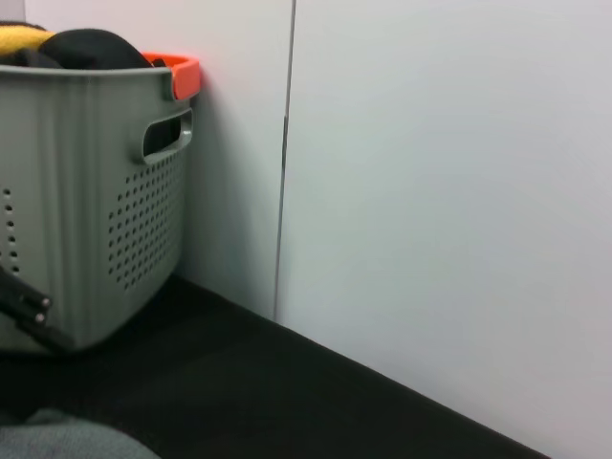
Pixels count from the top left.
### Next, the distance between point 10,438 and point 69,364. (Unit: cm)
8.0 cm

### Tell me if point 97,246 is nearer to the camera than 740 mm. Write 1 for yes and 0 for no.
1

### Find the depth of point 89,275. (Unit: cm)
38.6 cm

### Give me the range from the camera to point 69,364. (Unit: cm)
40.0 cm

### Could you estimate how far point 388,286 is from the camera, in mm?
442 mm

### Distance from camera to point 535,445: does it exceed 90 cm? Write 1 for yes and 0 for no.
0

